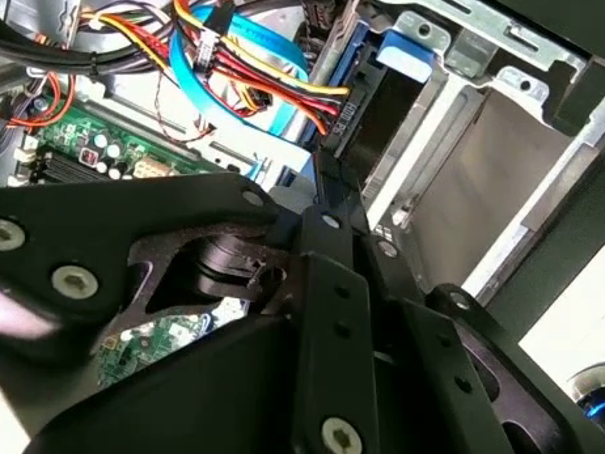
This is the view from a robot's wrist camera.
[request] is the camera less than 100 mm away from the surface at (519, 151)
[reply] No.
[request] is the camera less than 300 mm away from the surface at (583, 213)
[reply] Yes.
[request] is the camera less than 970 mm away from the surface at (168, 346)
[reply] Yes.
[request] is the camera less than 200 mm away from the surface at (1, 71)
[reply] No.
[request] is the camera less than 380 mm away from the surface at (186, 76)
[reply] Yes.
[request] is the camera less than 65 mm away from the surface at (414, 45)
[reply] No.
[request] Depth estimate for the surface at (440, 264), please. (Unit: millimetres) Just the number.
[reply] 269
